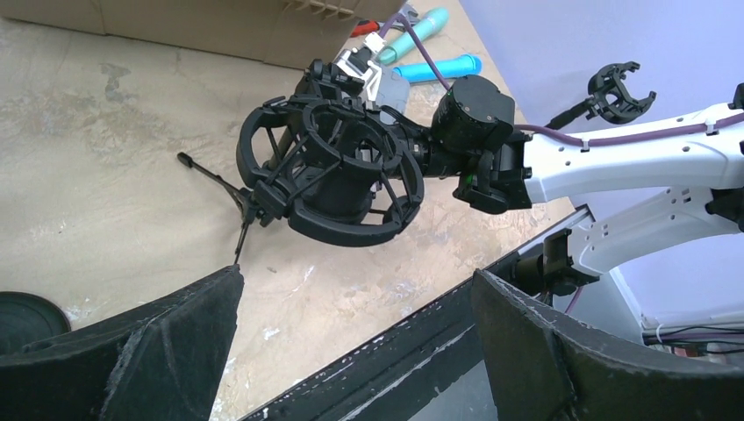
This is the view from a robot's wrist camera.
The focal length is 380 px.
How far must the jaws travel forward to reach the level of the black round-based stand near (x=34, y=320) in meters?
Moving straight along its axis, the tool tip reaches the level of the black round-based stand near (x=34, y=320) after 0.080 m.
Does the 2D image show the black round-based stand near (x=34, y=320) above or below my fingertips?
The black round-based stand near (x=34, y=320) appears below the fingertips in the 2D image.
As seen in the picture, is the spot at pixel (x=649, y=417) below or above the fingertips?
In the picture, the spot at pixel (x=649, y=417) is below the fingertips.
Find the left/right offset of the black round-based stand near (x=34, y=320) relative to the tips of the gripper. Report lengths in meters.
The left/right displacement of the black round-based stand near (x=34, y=320) relative to the tool tip is 0.316 m left.
